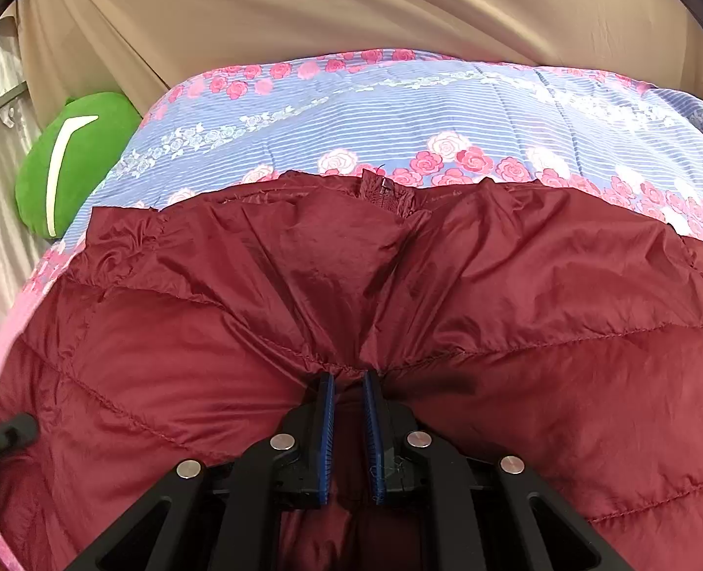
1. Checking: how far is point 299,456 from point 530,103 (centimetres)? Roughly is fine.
36
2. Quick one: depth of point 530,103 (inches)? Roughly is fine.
10
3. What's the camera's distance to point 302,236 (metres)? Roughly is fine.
0.13
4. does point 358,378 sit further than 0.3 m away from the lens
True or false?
False.
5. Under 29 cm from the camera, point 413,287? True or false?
True.
